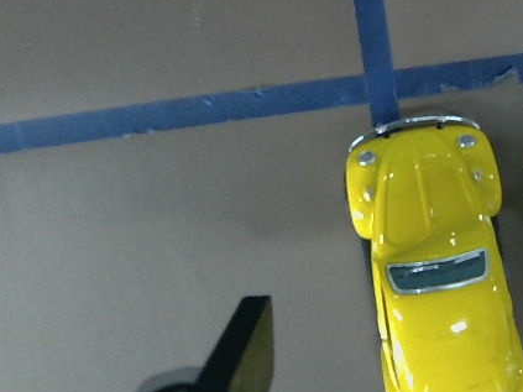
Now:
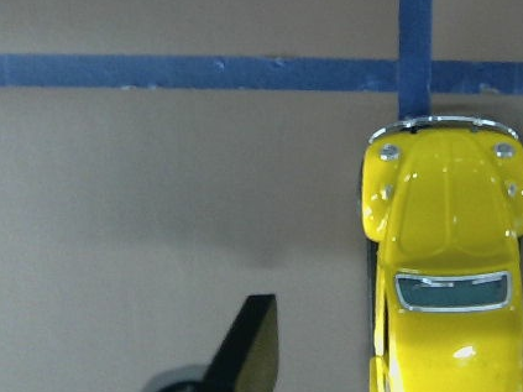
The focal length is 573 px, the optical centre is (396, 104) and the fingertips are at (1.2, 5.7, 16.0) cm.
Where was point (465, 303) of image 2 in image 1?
[450, 281]
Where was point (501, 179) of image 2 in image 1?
[468, 167]
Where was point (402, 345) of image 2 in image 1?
[400, 326]
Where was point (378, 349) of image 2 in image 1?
[382, 332]
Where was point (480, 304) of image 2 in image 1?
[463, 280]
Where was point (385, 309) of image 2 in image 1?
[382, 297]
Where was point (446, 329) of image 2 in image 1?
[437, 307]
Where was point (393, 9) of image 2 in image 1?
[353, 29]
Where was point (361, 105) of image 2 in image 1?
[338, 119]
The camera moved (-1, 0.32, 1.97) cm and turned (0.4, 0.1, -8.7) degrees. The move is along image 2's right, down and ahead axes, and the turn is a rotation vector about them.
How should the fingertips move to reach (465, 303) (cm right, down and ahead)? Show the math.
Same point in image 1: (450, 281)
Lens distortion: small
With the camera's turn undone = (450, 281) rotated by (-0.4, -0.1, 8.7) degrees = (421, 291)
Shift in x = 421 - 465 = -44 px
Pixels from centre = 421 - 396 = 25 px
Depth = (focal length * move right - pixels from centre * move ahead) / shift = (573 * (-1) - 25 * 1.97) / (-44) = (-573 - 49.25) / (-44) = -622.25 / (-44) = 14.1 cm
Right of the camera = (x - centre x) * depth / focal length = (465 - 396) * 14.1 / 573 = 1.7 cm
Down from the camera = (y - centre y) * depth / focal length = (303 - 104) * 14.1 / 573 = 4.9 cm
From the fingertips = (right, down, depth) - fingertips = (1.7, 4.9, 14.1) - (1.2, 5.7, 16.0) = (0.5, -0.8, -1.9) cm
Is that point where the fingertips would close? maybe
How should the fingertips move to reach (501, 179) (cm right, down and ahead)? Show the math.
Same point in image 1: (468, 167)
Lens distortion: small
With the camera's turn undone = (468, 167) rotated by (-0.4, -0.1, 8.7) degrees = (456, 181)
Shift in x = 456 - 501 = -45 px
Pixels from centre = 456 - 396 = 60 px
Depth = (focal length * move right - pixels from centre * move ahead) / shift = (573 * (-1) - 60 * 1.97) / (-45) = (-573 - 118.2) / (-45) = -691.2 / (-45) = 15.4 cm
Right of the camera = (x - centre x) * depth / focal length = (501 - 396) * 15.4 / 573 = 2.8 cm
Down from the camera = (y - centre y) * depth / focal length = (179 - 104) * 15.4 / 573 = 2.0 cm
From the fingertips = (right, down, depth) - fingertips = (2.8, 2.0, 15.4) - (1.2, 5.7, 16.0) = (1.6, -3.7, -0.6) cm
Is that point where the fingertips would close? no
